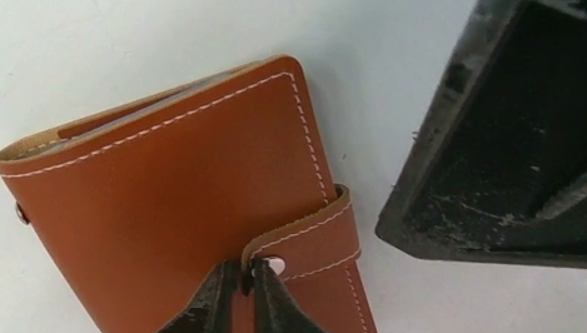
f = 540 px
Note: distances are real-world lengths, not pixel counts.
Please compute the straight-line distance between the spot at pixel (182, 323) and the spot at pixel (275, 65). Approximately 2.4 inches.
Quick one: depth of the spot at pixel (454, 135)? Approximately 3.4 inches.
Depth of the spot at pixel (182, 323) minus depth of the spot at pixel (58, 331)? Approximately -2.7 inches.
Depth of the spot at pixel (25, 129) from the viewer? Approximately 5.2 inches.
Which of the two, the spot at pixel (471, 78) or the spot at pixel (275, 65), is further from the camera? The spot at pixel (275, 65).
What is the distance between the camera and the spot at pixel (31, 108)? Approximately 5.1 inches.
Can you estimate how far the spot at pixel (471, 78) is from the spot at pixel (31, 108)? Approximately 4.2 inches.
